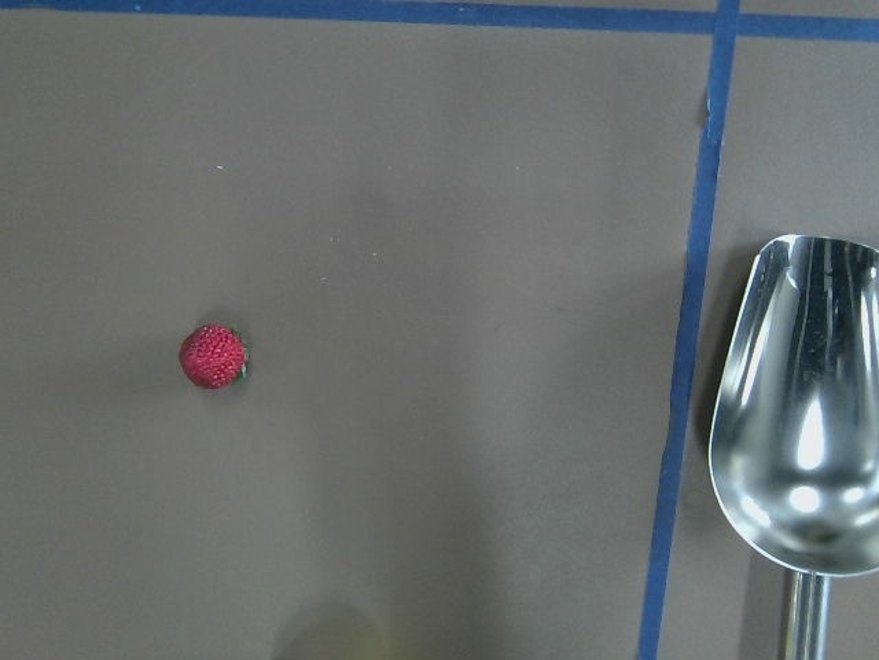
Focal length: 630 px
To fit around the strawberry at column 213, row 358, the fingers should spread 3.1 cm.
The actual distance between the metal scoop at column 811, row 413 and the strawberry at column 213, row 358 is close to 28.2 cm.
